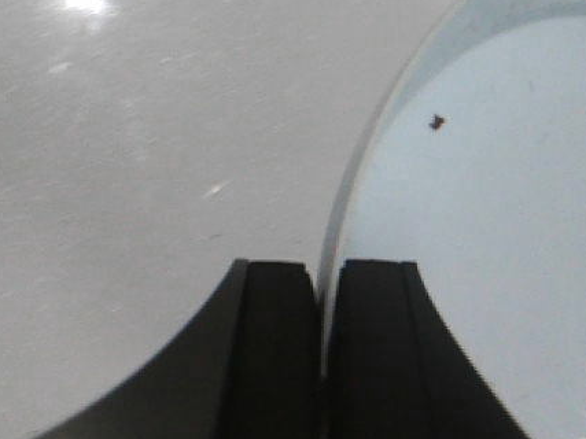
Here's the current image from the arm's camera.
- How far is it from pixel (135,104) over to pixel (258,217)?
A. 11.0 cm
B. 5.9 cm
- B. 5.9 cm
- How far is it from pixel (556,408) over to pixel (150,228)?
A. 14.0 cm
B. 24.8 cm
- A. 14.0 cm
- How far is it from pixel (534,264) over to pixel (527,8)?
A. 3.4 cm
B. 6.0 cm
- B. 6.0 cm
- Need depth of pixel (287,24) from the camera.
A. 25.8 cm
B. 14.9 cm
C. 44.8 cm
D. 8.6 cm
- A. 25.8 cm
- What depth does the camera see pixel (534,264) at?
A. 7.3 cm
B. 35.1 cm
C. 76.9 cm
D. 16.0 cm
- D. 16.0 cm
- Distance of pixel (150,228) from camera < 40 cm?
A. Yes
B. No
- A. Yes
